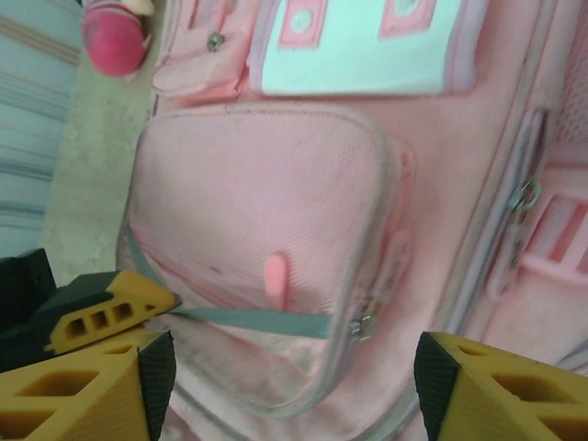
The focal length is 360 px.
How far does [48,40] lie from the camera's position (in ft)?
1.995

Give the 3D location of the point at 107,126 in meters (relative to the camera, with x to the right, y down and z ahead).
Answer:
(-0.273, -0.135, 0.516)

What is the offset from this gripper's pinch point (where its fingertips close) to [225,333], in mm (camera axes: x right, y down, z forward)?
(-40, 27, 105)

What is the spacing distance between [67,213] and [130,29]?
12.24 inches

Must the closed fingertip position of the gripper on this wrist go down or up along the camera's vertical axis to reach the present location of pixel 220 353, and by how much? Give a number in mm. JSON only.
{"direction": "down", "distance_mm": 37}

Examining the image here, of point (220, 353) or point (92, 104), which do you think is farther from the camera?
point (92, 104)

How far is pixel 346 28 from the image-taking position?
0.182 meters

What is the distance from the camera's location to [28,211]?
2.141ft

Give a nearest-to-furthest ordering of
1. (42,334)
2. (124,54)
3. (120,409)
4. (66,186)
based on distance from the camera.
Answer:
1. (120,409)
2. (42,334)
3. (124,54)
4. (66,186)

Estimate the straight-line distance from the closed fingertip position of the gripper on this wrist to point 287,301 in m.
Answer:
0.091

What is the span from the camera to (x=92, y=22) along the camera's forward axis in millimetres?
408

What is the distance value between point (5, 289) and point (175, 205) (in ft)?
0.348

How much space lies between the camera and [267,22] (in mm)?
210

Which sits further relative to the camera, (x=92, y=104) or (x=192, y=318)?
(x=92, y=104)

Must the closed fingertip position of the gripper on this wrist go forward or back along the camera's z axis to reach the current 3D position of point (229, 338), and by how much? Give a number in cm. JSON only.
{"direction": "forward", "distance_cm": 10.4}

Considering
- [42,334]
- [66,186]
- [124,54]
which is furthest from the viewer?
[66,186]

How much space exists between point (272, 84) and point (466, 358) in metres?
0.177

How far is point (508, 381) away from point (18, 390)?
0.092 meters

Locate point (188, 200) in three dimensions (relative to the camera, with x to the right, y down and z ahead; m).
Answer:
(-0.072, -0.013, 0.243)

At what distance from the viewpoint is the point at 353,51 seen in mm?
179

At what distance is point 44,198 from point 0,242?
101mm

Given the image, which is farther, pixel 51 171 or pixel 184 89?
pixel 51 171

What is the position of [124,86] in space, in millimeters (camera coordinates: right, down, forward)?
(-237, -184, 493)

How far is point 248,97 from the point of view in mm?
227

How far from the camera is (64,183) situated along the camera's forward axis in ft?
1.956

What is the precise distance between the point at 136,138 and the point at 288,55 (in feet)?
1.062

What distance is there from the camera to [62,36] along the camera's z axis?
0.621 m
